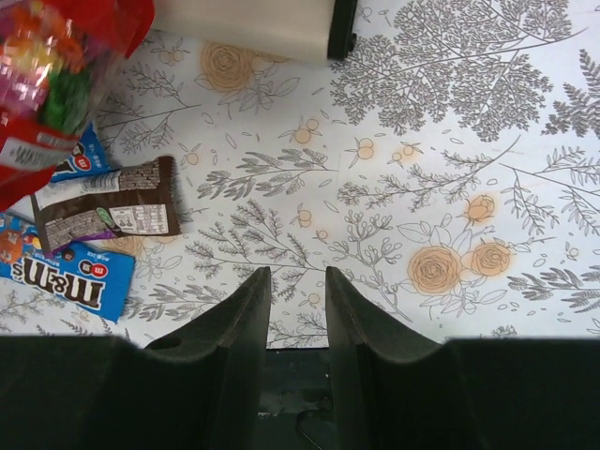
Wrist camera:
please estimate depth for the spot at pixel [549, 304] Maybe 27.4 cm.
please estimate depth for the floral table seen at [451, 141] Maybe 25.7 cm.
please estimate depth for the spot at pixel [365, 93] Maybe 25.8 cm.
